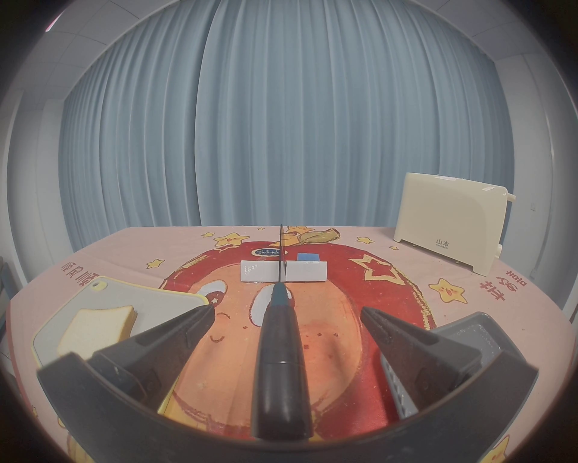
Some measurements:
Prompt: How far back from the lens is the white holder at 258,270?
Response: 201 millimetres

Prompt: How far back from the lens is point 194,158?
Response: 821 millimetres

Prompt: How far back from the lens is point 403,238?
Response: 302 millimetres

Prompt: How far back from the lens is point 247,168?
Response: 880 millimetres

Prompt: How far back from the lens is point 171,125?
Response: 739 millimetres

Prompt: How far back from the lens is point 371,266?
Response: 233 millimetres

